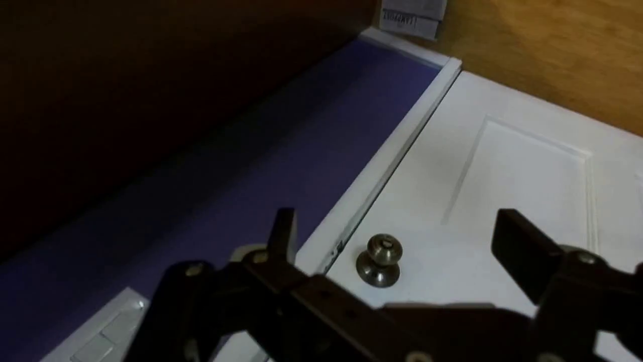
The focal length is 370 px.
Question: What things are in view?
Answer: White cabinet door, metal knob, purple surface, wooden surface, grey labelled object, black gripper

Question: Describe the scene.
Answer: A black gripper reaches toward a white panelled cabinet door fitted with a round metal knob. Beside the door's white frame is a purple surface, with a dark brown area at the upper left. A wooden surface with a small grey, labelled object on it is at the top.

Question: whats closer to the camera the spot at pixel (94, 52) or the spot at pixel (296, 195)
Answer in JSON.
Answer: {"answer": "spot at pixel (94, 52)"}

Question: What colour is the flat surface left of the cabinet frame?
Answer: Dark purple

Question: Distance of the knob seen at (385, 250) from the lens? Use centimeters. Answer in JSON.
Answer: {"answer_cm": 52.8}

